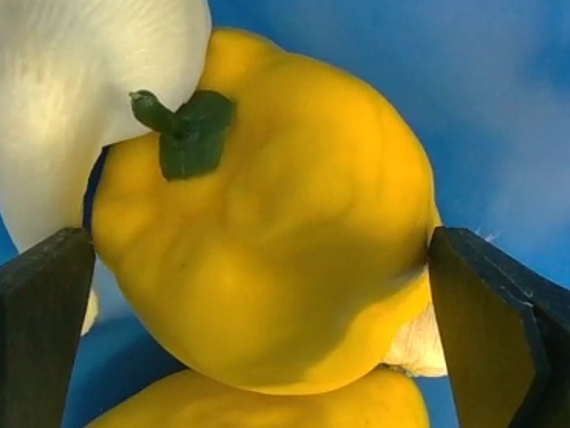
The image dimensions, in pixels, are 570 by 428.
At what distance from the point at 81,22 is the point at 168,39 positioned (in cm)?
1.7

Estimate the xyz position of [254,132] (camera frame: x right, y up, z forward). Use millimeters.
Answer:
(-6, 16, 132)

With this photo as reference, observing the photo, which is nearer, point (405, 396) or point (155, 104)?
point (155, 104)

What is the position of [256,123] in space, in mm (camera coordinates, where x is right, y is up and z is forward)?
(-6, 18, 133)

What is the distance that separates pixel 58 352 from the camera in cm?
12.8

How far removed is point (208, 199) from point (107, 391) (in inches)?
3.14

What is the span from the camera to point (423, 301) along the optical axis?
16.2cm

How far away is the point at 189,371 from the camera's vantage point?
0.18m

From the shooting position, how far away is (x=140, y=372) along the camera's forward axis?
0.622ft

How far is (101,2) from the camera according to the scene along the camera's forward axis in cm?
12.5

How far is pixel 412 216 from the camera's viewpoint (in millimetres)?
137

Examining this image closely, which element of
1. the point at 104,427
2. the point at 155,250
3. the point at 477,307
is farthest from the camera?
the point at 104,427

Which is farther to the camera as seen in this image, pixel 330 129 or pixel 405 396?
pixel 405 396

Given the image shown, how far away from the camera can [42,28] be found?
12.4 centimetres

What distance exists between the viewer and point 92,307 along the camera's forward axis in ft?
0.55

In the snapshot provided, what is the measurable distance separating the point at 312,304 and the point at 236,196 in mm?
26

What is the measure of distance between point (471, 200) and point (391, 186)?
0.228ft

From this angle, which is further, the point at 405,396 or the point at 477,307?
the point at 405,396

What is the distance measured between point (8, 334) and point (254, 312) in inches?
1.82

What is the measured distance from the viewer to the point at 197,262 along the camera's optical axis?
13.3cm

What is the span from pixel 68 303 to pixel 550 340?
0.293 ft

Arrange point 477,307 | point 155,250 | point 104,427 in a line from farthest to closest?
point 104,427 → point 155,250 → point 477,307

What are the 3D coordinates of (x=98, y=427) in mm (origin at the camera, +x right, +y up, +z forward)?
(-44, -50, 163)
